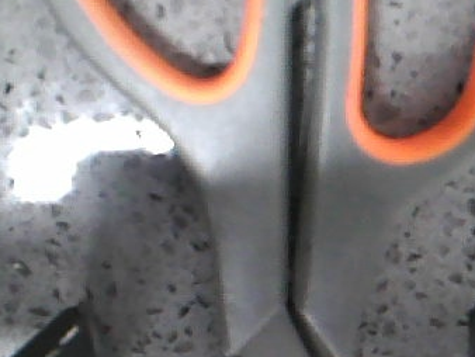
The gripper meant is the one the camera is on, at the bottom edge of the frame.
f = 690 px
What planar move lines the claw up with the scissors, no forward motion? Round it. Tell me briefly.
Answer:
0.00 m right and 0.03 m up.
Teleop check — nudging the hand 0.018 m forward, would it still be short of the scissors? Answer yes or no.
Answer:
no
